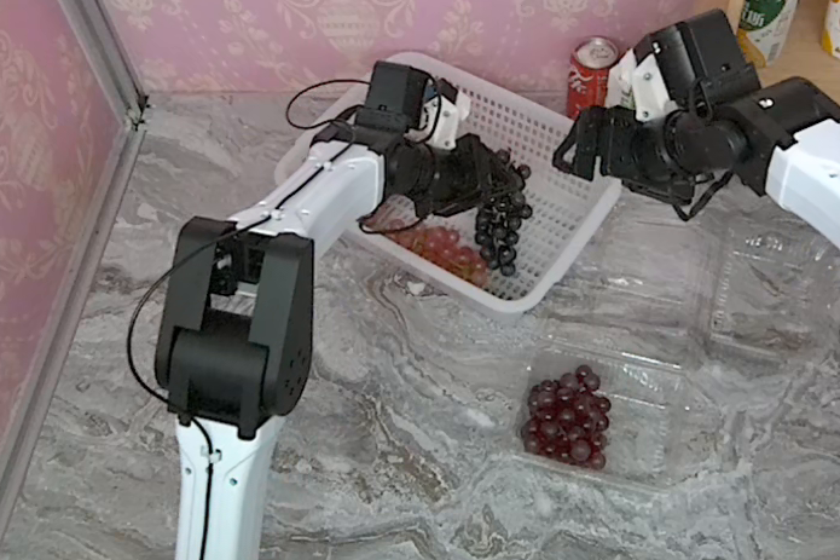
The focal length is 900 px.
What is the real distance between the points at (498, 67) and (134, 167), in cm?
49.9
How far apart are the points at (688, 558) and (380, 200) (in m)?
0.45
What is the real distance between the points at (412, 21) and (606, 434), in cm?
57.4
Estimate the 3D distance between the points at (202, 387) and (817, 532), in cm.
59.7
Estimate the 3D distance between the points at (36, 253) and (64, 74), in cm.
22.8
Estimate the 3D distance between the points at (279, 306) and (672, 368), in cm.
46.1
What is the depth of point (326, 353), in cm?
98.7
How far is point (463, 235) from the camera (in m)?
1.02
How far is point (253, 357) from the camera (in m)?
0.60
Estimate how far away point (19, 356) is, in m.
1.01
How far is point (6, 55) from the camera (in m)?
0.98
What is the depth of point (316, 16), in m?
1.17
